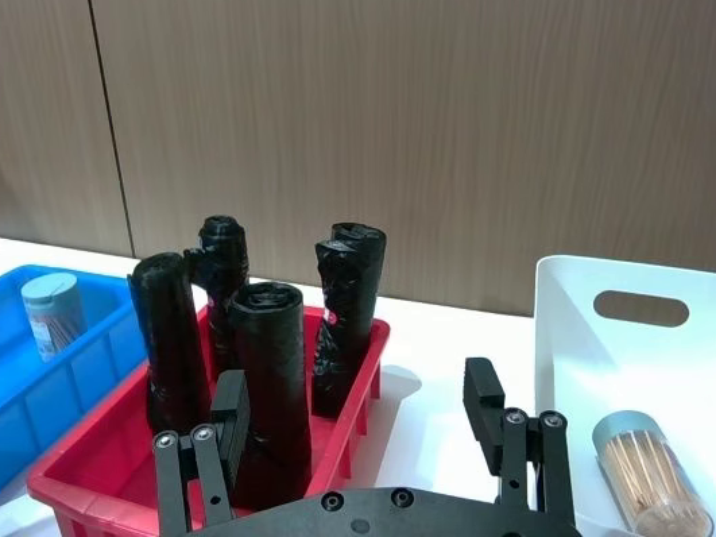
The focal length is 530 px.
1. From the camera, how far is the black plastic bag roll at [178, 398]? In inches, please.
15.5 in
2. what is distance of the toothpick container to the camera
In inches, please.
13.5 in
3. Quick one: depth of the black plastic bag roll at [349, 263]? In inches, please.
16.6 in
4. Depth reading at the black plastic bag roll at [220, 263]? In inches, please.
17.7 in
